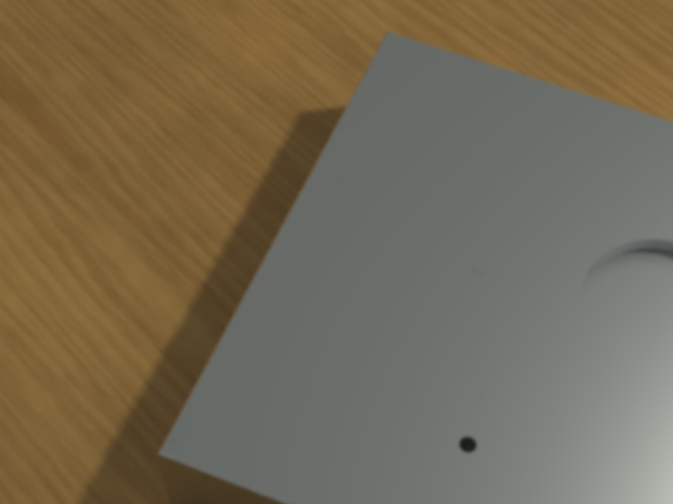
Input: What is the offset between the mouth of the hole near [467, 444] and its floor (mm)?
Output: 6
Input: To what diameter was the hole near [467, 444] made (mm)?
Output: 4
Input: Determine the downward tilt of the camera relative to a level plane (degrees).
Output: 54
